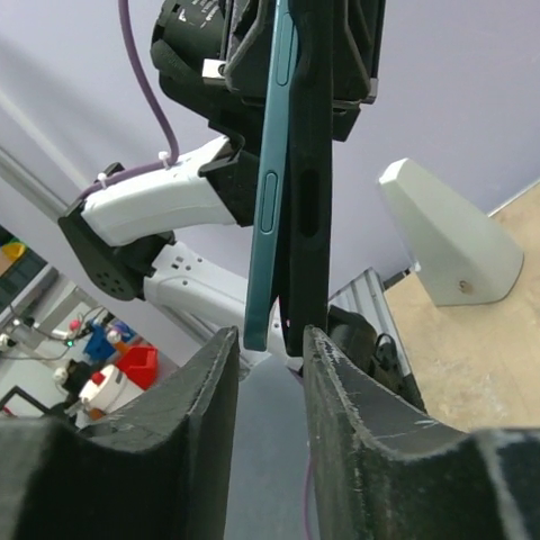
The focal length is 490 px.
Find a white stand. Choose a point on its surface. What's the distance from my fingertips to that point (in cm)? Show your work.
Where the fingertips would meet: at (266, 363), depth ≈ 14.8 cm
White stand: at (470, 258), depth ≈ 57.1 cm
Forward = object depth − fingertip depth = 57.1 − 14.8 = 42.3 cm
Right of the fingertips ≈ 23.4 cm
Down from the fingertips ≈ -4.8 cm
Straight-line distance = √(forward² + right² + down²) = √(42.3² + 23.4² + (-4.8)²) = 48.6 cm
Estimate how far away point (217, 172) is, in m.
0.37
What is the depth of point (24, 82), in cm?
80.7
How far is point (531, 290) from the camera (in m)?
0.57
